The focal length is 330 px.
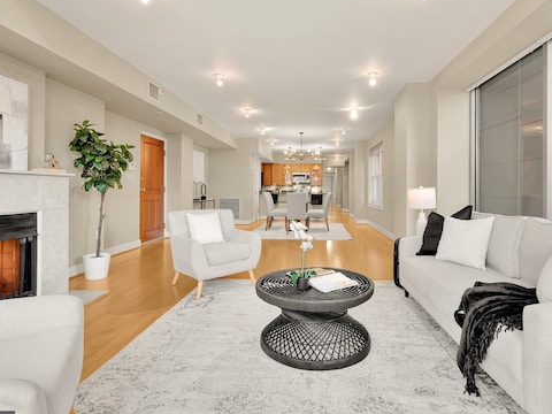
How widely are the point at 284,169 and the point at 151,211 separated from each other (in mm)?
8190

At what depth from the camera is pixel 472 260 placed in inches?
98.9

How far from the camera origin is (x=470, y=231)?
259 centimetres

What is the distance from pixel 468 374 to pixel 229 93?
5.03 metres

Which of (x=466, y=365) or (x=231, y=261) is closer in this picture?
(x=466, y=365)

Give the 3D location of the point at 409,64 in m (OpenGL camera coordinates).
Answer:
(1.74, 1.84, -4.00)

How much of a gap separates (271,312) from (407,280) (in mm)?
1270

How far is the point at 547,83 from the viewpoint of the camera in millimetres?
2690

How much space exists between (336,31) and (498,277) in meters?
2.69

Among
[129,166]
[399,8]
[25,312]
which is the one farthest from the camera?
[129,166]

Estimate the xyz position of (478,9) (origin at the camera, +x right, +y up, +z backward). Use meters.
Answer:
(1.84, 1.78, -2.72)

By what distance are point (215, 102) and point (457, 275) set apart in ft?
16.8

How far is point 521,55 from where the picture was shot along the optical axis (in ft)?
10.0

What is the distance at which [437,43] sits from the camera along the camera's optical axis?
338cm

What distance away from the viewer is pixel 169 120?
5985 millimetres

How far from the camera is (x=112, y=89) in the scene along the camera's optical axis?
13.7 ft

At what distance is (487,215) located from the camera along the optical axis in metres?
2.83

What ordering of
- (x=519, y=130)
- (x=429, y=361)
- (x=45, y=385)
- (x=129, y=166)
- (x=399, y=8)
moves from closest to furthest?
(x=45, y=385) < (x=429, y=361) < (x=399, y=8) < (x=519, y=130) < (x=129, y=166)

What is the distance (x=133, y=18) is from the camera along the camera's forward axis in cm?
312

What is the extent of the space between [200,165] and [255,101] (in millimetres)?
4016

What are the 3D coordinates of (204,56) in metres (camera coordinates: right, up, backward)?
(-0.86, 1.83, -3.97)

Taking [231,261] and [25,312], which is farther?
[231,261]

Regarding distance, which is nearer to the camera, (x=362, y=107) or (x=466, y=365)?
(x=466, y=365)
